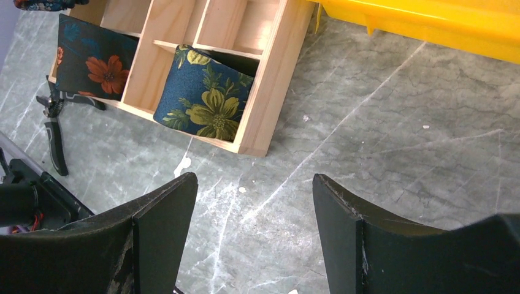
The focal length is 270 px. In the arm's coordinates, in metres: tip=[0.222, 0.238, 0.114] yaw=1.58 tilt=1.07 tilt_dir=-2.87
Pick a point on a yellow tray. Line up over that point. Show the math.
Yellow tray: pixel (473, 26)
Where the gripper would land: (309, 180)
Offset right in the picture ≈ 0.117 m
Offset up in the picture ≈ 0.085 m
Picture right, in the arm's axes = (cos(yaw), sin(yaw)) = (cos(1.58), sin(1.58)) = (-0.009, 1.000)
Picture up, in the arm's axes = (-sin(yaw), cos(yaw)) = (-1.000, -0.009)
Move = offset right · picture right + offset up · picture up = 0.117 · (-0.009, 1.000) + 0.085 · (-1.000, -0.009) = (-0.086, 0.116) m
Goal = tip + move = (0.222, 0.238) + (-0.086, 0.116) = (0.136, 0.354) m
Distance to move = √((-0.086)² + 0.116²) = 0.144 m
Already lined up (within 0.02 m)? 0.144 ≥ 0.02, so no
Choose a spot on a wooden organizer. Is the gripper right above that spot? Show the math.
Wooden organizer: pixel (253, 30)
Where the gripper would land: (309, 180)
Offset right in the picture ≈ -0.055 m
Offset up in the picture ≈ 0.159 m
Picture right, in the arm's axes = (cos(yaw), sin(yaw)) = (cos(1.58), sin(1.58)) = (-0.009, 1.000)
Picture up, in the arm's axes = (-sin(yaw), cos(yaw)) = (-1.000, -0.009)
Move = offset right · picture right + offset up · picture up = -0.055 · (-0.009, 1.000) + 0.159 · (-1.000, -0.009) = (-0.159, -0.056) m
Goal = tip + move = (0.222, 0.238) + (-0.159, -0.056) = (0.063, 0.182) m
Distance to move = √((-0.159)² + (-0.056)²) = 0.169 m
Lined up (within 0.02 m)? 0.169 ≥ 0.02, so no
